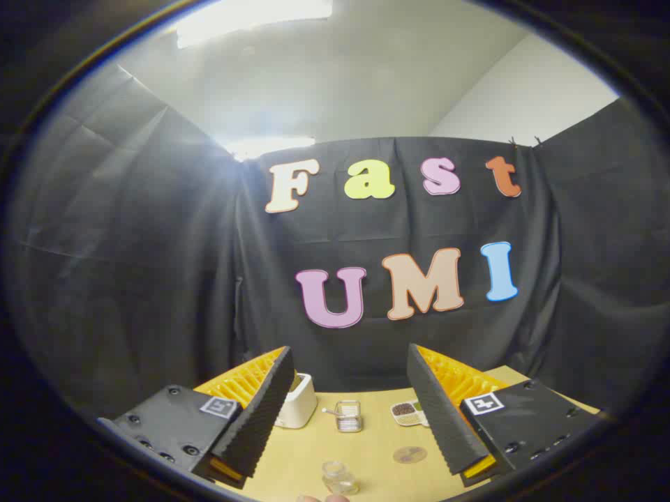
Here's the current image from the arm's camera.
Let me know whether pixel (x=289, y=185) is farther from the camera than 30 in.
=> Yes
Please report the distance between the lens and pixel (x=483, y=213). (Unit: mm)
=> 949 mm
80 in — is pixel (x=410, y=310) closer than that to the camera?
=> Yes
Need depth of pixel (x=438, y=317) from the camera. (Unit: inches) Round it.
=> 34 in
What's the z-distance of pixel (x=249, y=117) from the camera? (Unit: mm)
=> 1818 mm
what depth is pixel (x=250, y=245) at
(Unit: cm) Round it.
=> 106 cm
